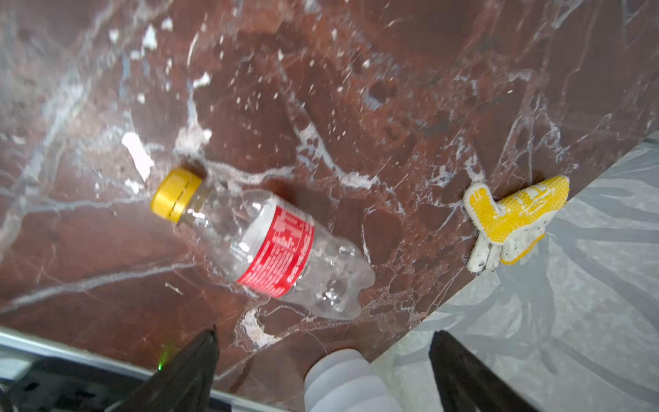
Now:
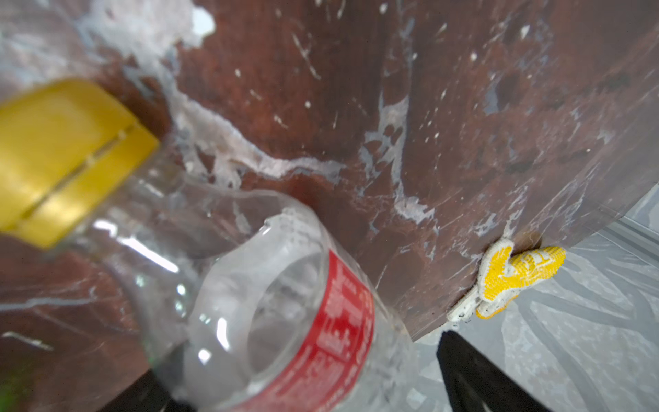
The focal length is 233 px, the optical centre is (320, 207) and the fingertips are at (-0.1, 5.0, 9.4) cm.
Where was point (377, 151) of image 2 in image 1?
[308, 154]
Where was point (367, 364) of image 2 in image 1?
[311, 256]
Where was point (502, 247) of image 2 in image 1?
[474, 190]
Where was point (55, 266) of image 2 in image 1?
[178, 246]
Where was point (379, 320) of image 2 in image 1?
[320, 238]
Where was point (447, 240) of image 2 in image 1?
[408, 196]
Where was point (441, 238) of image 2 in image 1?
[400, 195]
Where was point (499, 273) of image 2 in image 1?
[493, 214]
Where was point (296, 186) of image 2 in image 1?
[271, 185]
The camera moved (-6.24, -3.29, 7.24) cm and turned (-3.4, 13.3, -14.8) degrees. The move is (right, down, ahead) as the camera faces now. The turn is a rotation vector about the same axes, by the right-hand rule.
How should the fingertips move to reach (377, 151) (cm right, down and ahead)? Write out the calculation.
Match in image 1: (308, 154)
Lens distortion: small
Without the rotation = (308, 154) rotated by (3.4, -13.3, 14.8) degrees = (269, 129)
Parallax in x = 269 - 377 = -108 px
Pixels from centre = 269 - 320 = -51 px
Depth = (focal length * move right - pixels from centre * move ahead) / parallax = (233 * (-6.24) - (-51) * 7.24) / (-108) = (-1453.92 - (-369.24)) / (-108) = -1084.68 / (-108) = 10.0 cm
Right of the camera = (x - centre x) * depth / focal length = (377 - 320) * 10.0 / 233 = 2.4 cm
Down from the camera = (y - centre y) * depth / focal length = (151 - 207) * 10.0 / 233 = -2.4 cm
Offset = (right, down, depth) - fingertips = (2.4, -2.4, 10.0) - (-0.1, 5.0, 9.4) = (2.5, -7.4, 0.6) cm
Between the fingers? no
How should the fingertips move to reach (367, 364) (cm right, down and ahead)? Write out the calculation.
Match in image 1: (311, 256)
Lens distortion: small
Without the rotation = (311, 256) rotated by (3.4, -13.3, 14.8) degrees = (245, 232)
Parallax in y = 232 - 364 = -132 px
Pixels from centre = 232 - 207 = 25 px
Depth = (focal length * move down - pixels from centre * move ahead) / parallax = (233 * (-3.29) - 25 * 7.24) / (-132) = (-766.57 - 181) / (-132) = -947.57 / (-132) = 7.2 cm
Right of the camera ~ 1.5 cm
Down from the camera ~ 4.5 cm
Offset = (right, down, depth) - fingertips = (1.5, 4.5, 7.2) - (-0.1, 5.0, 9.4) = (1.6, -0.5, -2.2) cm
Between the fingers? maybe
